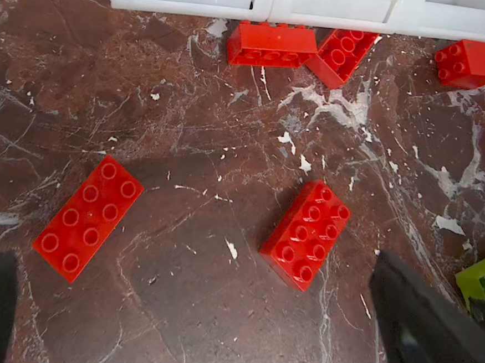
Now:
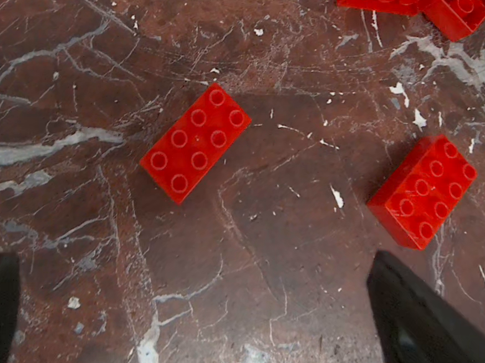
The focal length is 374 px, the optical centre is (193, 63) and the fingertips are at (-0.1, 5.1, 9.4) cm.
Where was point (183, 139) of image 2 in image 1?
[75, 217]
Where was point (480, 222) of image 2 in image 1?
[360, 254]
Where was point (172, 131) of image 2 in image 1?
[63, 210]
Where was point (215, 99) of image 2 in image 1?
[107, 172]
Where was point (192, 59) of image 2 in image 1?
[89, 130]
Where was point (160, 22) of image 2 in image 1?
[57, 96]
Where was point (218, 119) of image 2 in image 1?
[110, 192]
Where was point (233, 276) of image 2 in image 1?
[133, 343]
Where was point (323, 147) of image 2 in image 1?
[218, 202]
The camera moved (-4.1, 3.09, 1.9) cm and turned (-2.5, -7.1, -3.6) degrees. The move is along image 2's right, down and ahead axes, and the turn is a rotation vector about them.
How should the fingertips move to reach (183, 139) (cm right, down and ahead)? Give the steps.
Match in image 1: (75, 217)
Lens distortion: small
With the camera's turn undone = (75, 217) rotated by (2.5, 7.1, 3.6) degrees = (117, 188)
Parallax in x = 117 - 183 = -66 px
Pixels from centre = 117 - 193 = -76 px
Depth = (focal length * move right - pixels from centre * move ahead) / parallax = (374 * (-4.1) - (-76) * 1.9) / (-66) = (-1533.4 - (-144.4)) / (-66) = -1389 / (-66) = 21.0 cm
Right of the camera: about -0.6 cm
Down from the camera: about 4.0 cm
From the fingertips = (right, down, depth) - fingertips = (-0.6, 4.0, 21.0) - (-0.1, 5.1, 9.4) = (-0.5, -1.1, 11.6) cm
Between the fingers? no
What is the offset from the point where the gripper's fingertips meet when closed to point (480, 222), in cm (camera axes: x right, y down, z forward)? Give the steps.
Match in image 1: (360, 254)
Lens distortion: small
With the camera's turn undone = (360, 254) rotated by (2.5, 7.1, 3.6) degrees = (402, 257)
Parallax in x = 402 - 480 = -78 px
Pixels from centre = 402 - 193 = 209 px
Depth = (focal length * move right - pixels from centre * move ahead) / parallax = (374 * (-4.1) - 209 * 1.9) / (-78) = (-1533.4 - 397.1) / (-78) = -1930.5 / (-78) = 24.8 cm
Right of the camera: about 19.1 cm
Down from the camera: about 9.9 cm
From the fingertips = (right, down, depth) - fingertips = (19.1, 9.9, 24.8) - (-0.1, 5.1, 9.4) = (19.2, 4.8, 15.4) cm
Between the fingers? no
